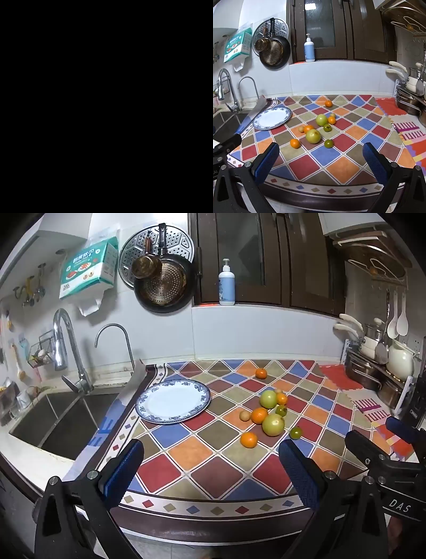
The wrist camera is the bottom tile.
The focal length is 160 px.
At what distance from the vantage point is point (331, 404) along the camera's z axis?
413mm

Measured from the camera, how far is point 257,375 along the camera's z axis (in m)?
0.563

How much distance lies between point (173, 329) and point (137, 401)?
0.989ft

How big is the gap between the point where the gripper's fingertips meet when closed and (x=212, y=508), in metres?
0.164

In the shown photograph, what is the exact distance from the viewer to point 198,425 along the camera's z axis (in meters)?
0.378

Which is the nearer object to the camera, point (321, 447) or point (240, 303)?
point (321, 447)

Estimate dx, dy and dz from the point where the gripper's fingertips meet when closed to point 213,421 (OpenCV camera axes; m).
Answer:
(0.006, 0.032, 0.258)

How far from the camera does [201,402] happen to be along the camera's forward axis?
44.3 centimetres

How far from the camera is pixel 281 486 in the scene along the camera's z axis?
9.08 inches

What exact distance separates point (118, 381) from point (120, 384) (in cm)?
2.5

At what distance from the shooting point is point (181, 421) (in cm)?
39.2

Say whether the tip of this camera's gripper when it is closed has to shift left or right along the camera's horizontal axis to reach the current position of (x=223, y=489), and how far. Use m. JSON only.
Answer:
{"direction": "right", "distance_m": 0.021}

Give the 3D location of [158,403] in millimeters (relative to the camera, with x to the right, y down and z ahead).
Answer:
(-153, 27, 458)

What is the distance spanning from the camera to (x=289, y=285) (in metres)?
0.528

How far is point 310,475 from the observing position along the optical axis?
0.210ft

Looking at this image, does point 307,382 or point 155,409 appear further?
point 307,382

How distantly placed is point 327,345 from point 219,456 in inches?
27.63

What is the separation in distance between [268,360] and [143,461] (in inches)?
22.07

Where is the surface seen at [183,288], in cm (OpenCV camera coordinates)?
(-9.2, -34.6, 45.5)

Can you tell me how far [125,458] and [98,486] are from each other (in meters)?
0.026

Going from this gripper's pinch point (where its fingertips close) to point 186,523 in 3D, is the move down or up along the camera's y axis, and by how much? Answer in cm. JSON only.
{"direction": "down", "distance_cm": 15.9}

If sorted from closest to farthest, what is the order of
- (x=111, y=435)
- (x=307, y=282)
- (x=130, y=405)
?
(x=111, y=435) < (x=130, y=405) < (x=307, y=282)

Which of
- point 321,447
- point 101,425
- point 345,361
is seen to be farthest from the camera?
point 345,361

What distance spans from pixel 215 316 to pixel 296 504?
0.596 metres

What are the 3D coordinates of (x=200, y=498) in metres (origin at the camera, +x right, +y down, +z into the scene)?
(-0.017, 0.169, 0.225)

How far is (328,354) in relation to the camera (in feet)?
2.052
